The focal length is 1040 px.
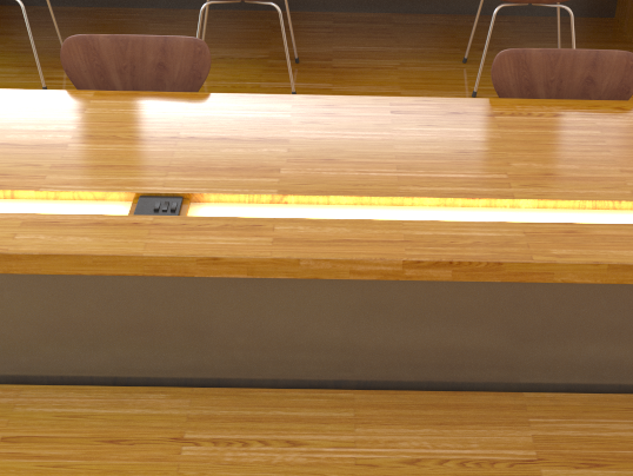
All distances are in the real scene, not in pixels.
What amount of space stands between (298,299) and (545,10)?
3316 millimetres

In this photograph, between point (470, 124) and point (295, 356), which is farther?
point (470, 124)

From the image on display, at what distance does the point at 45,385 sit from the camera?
6.99ft

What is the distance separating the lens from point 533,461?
6.41ft

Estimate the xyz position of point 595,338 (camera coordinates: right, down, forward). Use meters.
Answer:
(0.55, 0.20, 2.07)

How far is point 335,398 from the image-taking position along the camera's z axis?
2.10 meters

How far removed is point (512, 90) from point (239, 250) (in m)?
1.05

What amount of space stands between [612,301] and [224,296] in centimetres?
75

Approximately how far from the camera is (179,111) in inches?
99.1

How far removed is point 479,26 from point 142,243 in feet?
10.3

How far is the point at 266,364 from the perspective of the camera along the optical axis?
212 cm

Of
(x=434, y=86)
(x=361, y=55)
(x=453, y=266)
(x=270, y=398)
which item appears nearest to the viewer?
(x=453, y=266)

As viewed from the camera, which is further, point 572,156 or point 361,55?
point 361,55

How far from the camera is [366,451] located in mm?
1976

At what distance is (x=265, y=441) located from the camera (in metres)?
2.00

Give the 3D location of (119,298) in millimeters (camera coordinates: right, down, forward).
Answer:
(-381, 116, 2037)

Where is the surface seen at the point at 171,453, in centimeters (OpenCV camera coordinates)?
(-27, 40, 197)

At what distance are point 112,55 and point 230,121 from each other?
46 centimetres

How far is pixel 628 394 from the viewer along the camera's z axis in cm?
212

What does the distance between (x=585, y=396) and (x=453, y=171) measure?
21.5 inches

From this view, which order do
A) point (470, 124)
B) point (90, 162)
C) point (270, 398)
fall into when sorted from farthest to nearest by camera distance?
1. point (470, 124)
2. point (90, 162)
3. point (270, 398)

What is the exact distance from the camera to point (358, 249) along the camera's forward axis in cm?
199

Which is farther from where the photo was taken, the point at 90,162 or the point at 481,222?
the point at 90,162
